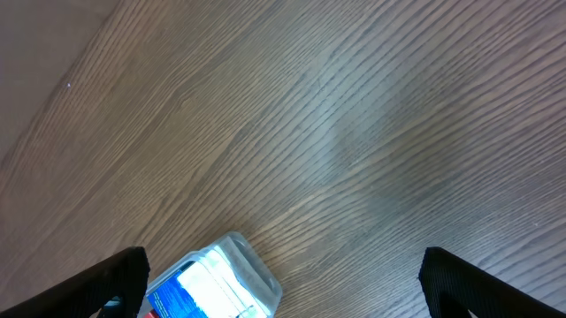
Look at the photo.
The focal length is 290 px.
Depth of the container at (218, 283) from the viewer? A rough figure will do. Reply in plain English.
I'd say 36 centimetres.
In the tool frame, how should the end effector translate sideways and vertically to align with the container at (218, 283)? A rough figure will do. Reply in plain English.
It's 8 centimetres left and 22 centimetres down in the gripper's frame.
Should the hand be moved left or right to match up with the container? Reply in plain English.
From what I can see, left.
